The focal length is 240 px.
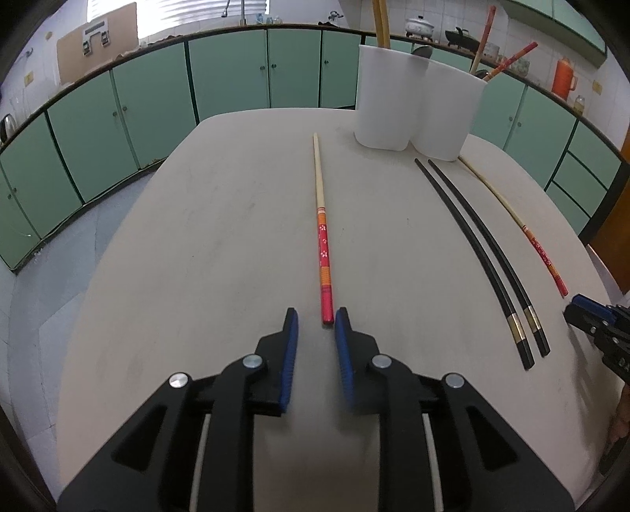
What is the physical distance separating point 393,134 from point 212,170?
0.203 m

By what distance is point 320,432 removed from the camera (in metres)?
0.090

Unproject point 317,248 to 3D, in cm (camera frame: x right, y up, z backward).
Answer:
(0.1, 0.7, -15.9)

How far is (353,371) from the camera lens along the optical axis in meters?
0.078

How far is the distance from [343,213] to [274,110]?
281 millimetres

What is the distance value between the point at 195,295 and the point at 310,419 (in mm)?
96

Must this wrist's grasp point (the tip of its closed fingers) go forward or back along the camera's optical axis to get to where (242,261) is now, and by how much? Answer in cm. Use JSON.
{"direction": "forward", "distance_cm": 1.9}

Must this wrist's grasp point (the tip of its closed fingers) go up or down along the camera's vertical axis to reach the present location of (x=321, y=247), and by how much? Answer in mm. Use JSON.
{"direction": "up", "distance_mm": 42}

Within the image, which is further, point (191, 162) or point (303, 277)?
point (191, 162)

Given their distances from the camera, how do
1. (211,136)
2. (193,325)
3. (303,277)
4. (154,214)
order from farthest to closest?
(211,136)
(154,214)
(303,277)
(193,325)

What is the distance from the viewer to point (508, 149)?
103.9cm

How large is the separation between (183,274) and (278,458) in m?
0.123

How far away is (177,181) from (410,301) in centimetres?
23.7

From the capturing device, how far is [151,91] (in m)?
0.835

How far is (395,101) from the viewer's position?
0.206 metres

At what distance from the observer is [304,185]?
0.203 metres

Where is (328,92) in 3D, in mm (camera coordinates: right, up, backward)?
(99, 1315, -1591)

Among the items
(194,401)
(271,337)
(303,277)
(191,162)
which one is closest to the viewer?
(194,401)

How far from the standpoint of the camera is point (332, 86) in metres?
1.574

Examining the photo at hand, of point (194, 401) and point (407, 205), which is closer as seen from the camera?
point (194, 401)

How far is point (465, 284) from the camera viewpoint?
14.3 cm

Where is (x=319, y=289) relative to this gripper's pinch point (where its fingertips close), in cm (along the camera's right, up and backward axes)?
(0.2, 1.7, -0.9)

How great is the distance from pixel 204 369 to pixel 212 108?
1.534 meters

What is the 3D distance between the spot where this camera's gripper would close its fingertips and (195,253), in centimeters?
9.5

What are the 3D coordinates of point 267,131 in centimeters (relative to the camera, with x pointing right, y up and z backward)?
(-6.4, 16.6, -28.2)

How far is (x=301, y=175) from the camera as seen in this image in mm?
213

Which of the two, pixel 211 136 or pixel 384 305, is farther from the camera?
pixel 211 136
